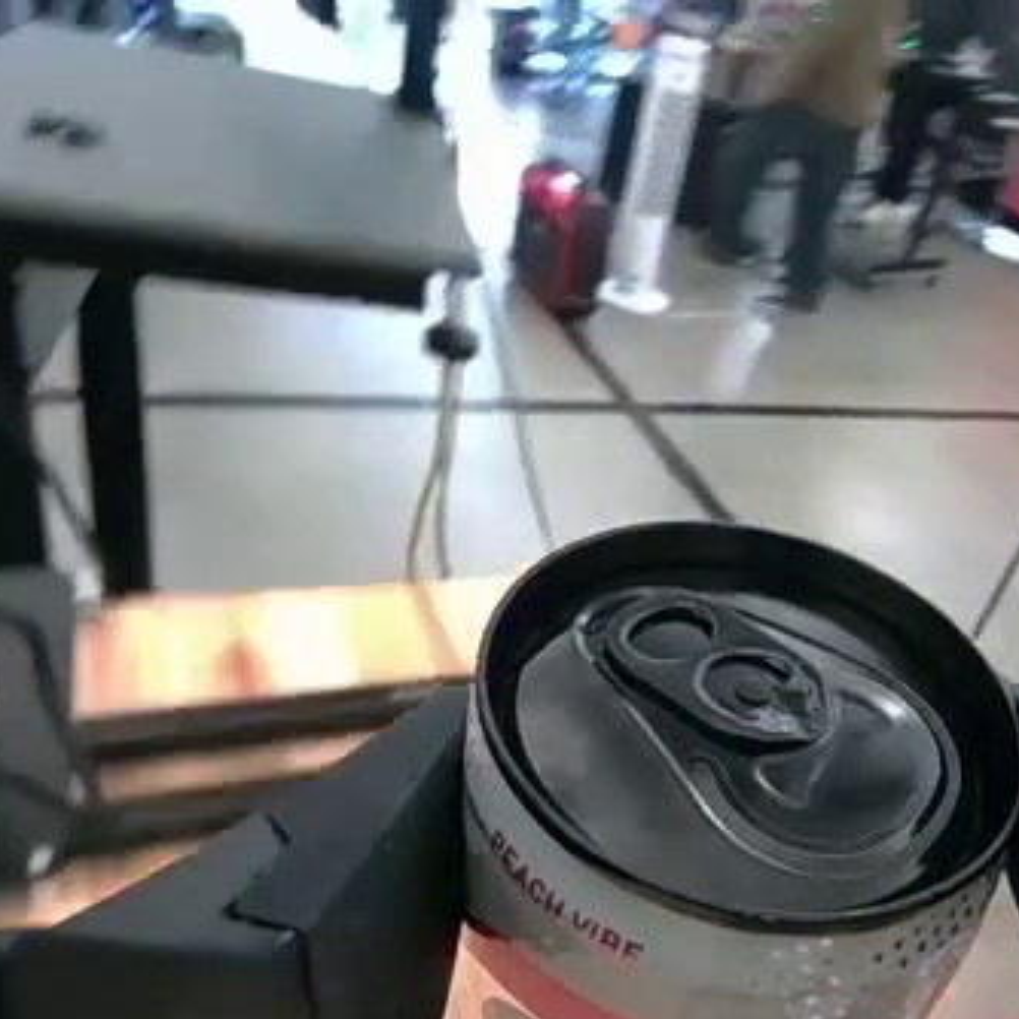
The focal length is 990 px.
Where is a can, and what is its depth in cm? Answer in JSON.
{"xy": [745, 773], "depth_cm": 9.4}
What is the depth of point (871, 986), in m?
0.085
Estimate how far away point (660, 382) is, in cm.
315.8
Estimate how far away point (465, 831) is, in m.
0.092
